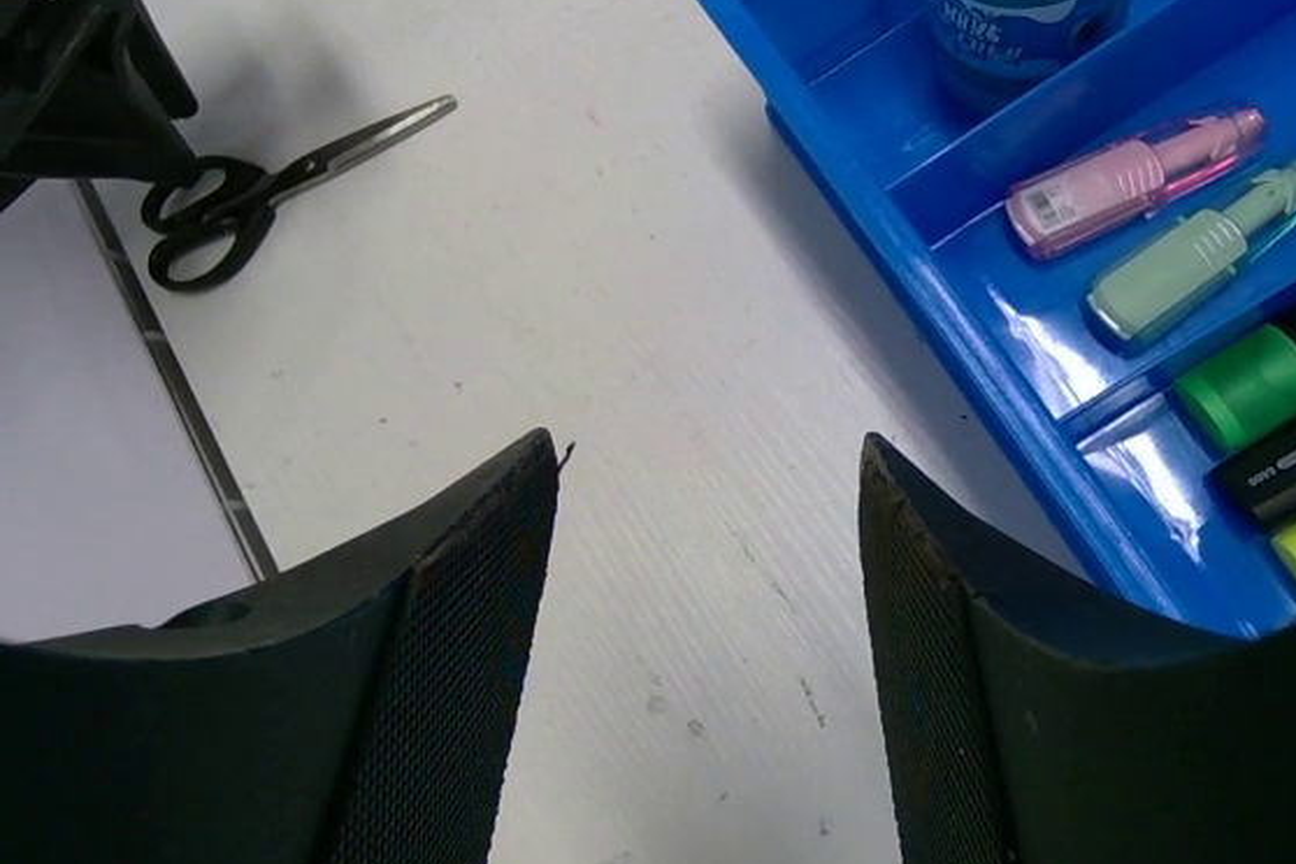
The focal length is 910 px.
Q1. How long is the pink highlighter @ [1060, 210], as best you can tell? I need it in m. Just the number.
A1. 0.084

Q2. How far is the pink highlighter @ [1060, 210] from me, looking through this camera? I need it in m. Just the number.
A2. 0.289

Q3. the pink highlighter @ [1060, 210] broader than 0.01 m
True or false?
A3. true

